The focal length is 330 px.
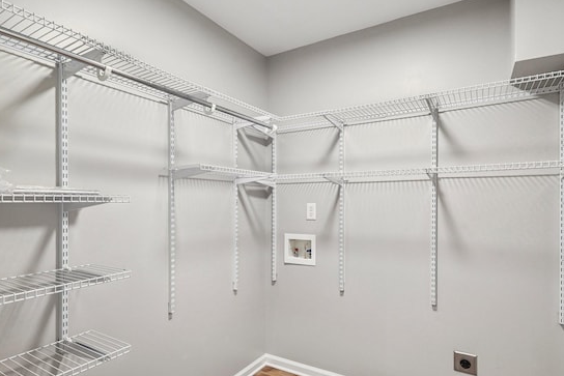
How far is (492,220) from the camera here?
5.96 ft

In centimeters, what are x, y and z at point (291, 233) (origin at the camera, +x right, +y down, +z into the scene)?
(8, 35, 249)

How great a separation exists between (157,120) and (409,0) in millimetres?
1595

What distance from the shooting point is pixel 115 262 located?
155cm

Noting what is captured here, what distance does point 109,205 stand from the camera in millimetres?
1532

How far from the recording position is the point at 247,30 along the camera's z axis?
7.46ft

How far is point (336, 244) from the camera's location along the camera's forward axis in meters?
2.30

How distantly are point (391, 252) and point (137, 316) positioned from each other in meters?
1.53

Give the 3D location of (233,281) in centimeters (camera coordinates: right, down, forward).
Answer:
(-33, 65, 225)

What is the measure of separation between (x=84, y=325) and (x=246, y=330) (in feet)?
3.93

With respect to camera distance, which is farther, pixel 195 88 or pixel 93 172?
pixel 195 88

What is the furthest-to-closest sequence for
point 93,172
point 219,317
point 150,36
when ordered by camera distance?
point 219,317 → point 150,36 → point 93,172

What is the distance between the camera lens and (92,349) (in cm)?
128

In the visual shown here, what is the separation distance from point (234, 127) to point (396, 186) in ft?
3.78

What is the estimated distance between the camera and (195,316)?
1955mm

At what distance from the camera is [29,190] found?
105 cm

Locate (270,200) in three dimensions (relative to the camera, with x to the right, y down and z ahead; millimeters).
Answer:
(-93, 101, 2582)

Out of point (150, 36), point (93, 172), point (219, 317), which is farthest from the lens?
point (219, 317)

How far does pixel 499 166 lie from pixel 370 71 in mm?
1030

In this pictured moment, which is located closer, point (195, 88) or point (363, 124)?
point (195, 88)

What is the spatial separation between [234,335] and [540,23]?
2459 millimetres

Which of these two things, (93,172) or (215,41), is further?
(215,41)

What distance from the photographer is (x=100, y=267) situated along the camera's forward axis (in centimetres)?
145
